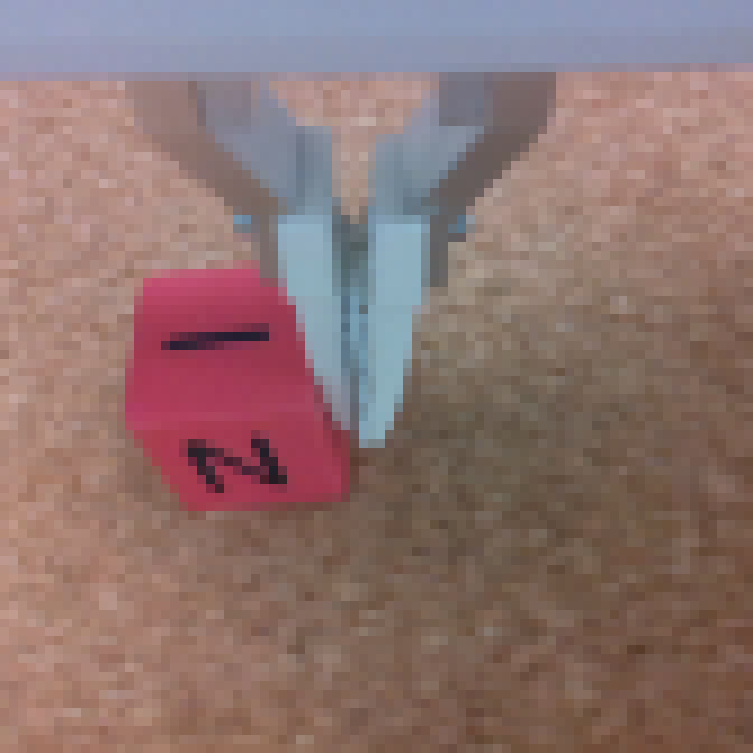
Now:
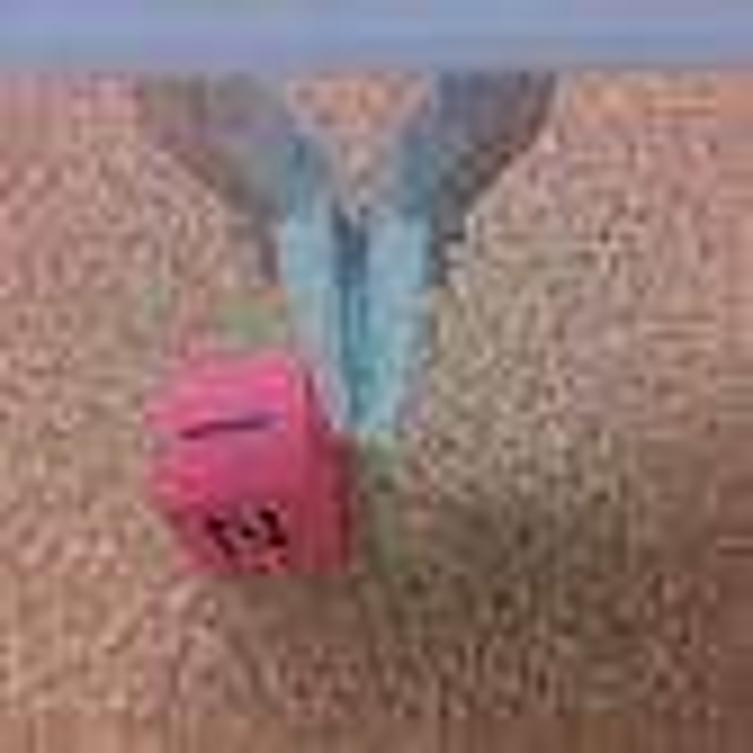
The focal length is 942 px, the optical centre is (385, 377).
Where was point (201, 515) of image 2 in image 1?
moved
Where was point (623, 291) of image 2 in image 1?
[85, 238]
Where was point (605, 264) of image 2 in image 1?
[68, 214]
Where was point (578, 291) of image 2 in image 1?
[40, 246]
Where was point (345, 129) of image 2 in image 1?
out of view
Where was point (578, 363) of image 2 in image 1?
[37, 318]
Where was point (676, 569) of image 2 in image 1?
[125, 506]
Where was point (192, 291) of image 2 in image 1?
out of view
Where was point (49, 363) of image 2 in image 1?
out of view
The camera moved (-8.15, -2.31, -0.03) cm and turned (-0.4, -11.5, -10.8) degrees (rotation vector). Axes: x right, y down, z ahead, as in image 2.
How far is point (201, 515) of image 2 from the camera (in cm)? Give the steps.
Same point in image 1: it moved, so can't triangulate
Estimated depth ≈ 20.2 cm
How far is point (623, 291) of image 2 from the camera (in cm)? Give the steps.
Same point in image 1: (85, 238)
Lens distortion: small
Without the rotation = (85, 238) rotated by (0.4, 11.5, 10.8) degrees = (312, 202)
Parallax in x = 312 - 623 = -311 px
Pixels from centre = 312 - 385 = -73 px
Depth = (focal length × move right - pixels from centre × move ahead) / parallax = (942 × (-8.15) - (-73) × (-0.03)) / (-311) = (-7677.3 - 2.19) / (-311) = -7679.49 / (-311) = 24.7 cm
